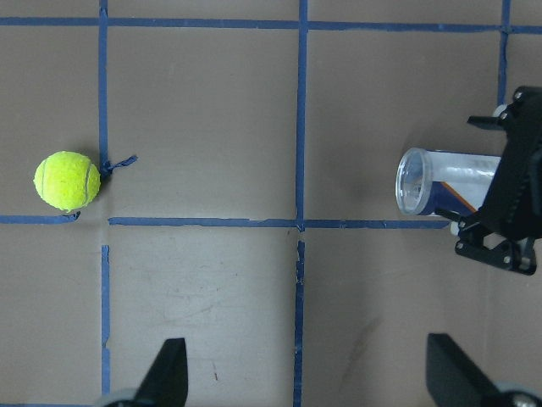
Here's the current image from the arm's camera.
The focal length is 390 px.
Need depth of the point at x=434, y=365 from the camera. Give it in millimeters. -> approx. 139 millimeters
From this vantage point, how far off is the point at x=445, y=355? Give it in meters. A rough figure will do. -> approx. 0.13 meters
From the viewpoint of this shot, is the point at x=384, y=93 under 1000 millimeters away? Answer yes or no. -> yes
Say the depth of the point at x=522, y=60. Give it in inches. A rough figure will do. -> approx. 19 inches
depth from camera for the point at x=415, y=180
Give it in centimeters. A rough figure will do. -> approx. 45 centimeters
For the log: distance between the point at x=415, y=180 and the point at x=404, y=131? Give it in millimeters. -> approx. 70 millimeters
